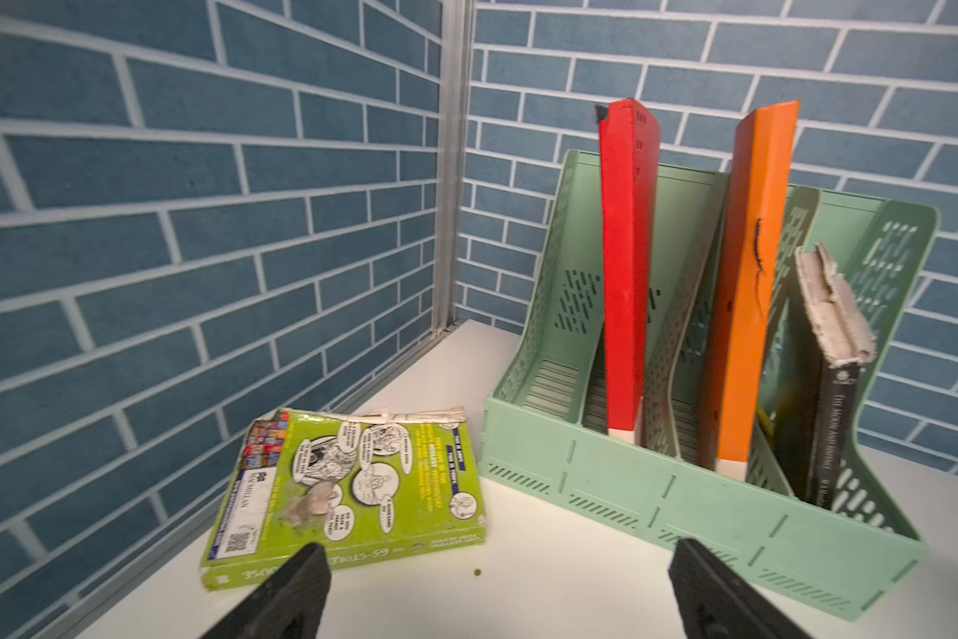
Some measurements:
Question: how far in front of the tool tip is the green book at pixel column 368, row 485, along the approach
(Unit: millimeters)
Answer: Approximately 150 mm.

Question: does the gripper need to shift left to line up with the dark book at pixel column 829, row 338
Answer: No.

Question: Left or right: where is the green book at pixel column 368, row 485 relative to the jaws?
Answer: Left.

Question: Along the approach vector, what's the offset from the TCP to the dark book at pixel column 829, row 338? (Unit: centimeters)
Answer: Approximately 14.1 cm.

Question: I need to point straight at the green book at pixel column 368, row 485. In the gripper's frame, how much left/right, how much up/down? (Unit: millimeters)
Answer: Left 108 mm, then down 142 mm.

